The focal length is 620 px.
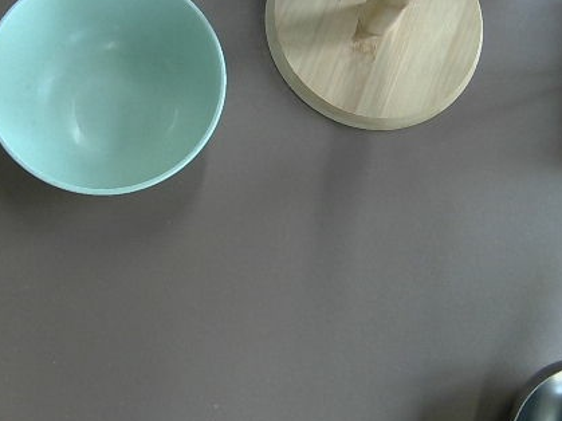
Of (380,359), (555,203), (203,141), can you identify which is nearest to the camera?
(203,141)

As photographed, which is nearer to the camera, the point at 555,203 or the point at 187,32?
the point at 187,32

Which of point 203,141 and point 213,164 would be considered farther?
point 213,164

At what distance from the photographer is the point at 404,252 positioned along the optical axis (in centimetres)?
40.8

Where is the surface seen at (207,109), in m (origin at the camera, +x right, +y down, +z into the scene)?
(-0.042, -0.058, 0.353)

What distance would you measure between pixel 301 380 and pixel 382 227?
0.11 meters

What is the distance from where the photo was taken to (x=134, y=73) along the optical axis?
38.5 cm

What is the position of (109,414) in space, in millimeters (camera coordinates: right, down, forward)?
(-102, 121, 366)

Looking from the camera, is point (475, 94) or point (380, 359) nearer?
point (380, 359)

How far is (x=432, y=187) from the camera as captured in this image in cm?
41.7

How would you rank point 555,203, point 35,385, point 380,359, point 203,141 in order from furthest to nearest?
point 555,203
point 380,359
point 35,385
point 203,141

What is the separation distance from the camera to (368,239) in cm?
40.5

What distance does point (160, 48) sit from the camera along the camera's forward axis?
1.233ft

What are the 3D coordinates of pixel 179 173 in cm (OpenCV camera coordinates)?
(-6.5, -2.4, 39.4)

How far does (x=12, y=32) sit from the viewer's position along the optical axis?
13.46 inches

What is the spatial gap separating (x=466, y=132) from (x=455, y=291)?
0.11 metres

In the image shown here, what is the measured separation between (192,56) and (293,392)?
8.35 inches

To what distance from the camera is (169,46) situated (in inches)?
14.63

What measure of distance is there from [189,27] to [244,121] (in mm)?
74

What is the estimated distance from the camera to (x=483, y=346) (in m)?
0.41

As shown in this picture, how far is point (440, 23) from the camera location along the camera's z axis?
423 mm

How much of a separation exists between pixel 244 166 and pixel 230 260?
0.202 ft

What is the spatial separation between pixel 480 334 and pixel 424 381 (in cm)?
4.8
